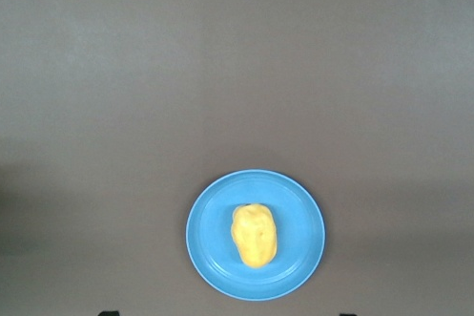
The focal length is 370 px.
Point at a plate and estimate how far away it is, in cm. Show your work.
Pixel: (298, 217)
Opposite edges: (186, 235), (324, 235)
Size in the image = 324 - 186 = 138 px
Physical size ≈ 20.0 cm
Depth = focal length · physical size / size in the image = 370 · 20.0 / 138 = 53.6 cm
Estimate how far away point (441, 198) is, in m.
0.53
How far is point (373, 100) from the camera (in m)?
0.50
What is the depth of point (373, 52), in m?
0.49
